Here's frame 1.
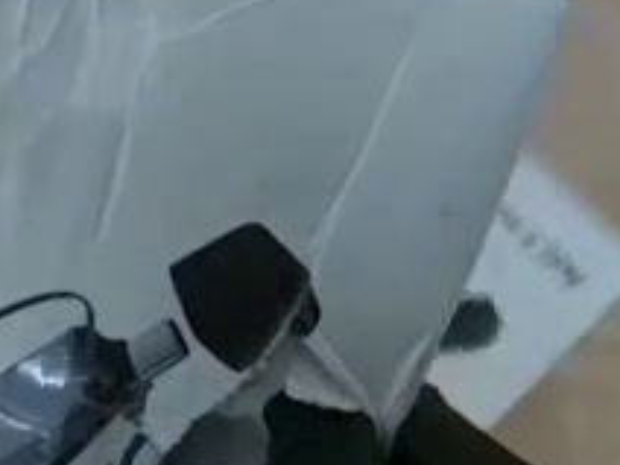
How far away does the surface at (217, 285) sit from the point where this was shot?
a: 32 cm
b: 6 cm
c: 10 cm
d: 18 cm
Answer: c
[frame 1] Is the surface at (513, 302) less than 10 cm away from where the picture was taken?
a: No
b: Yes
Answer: a
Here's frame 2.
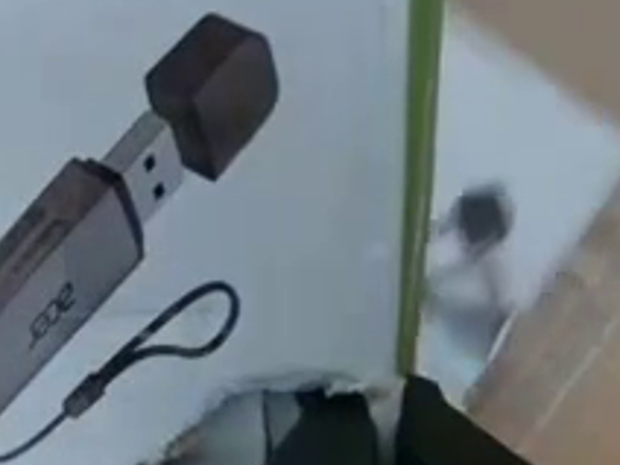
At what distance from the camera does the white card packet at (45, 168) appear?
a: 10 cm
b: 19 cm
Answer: a
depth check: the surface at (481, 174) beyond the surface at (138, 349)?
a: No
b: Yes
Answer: b
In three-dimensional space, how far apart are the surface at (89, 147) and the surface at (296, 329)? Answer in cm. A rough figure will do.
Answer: 3 cm.
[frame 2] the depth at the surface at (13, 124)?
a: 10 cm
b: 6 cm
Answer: a
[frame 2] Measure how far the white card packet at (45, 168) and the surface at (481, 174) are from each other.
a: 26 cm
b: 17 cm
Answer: b
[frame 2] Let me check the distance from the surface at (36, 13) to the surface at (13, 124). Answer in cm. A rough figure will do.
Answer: 1 cm.
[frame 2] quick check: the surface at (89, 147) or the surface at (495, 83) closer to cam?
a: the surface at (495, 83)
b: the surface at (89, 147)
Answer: b
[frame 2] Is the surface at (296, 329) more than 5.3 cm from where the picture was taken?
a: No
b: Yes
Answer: b
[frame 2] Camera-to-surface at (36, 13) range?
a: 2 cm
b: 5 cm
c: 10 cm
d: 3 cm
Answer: c
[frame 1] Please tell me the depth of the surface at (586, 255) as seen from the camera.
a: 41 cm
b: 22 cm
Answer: b
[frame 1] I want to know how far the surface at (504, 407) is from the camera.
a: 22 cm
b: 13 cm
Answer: a
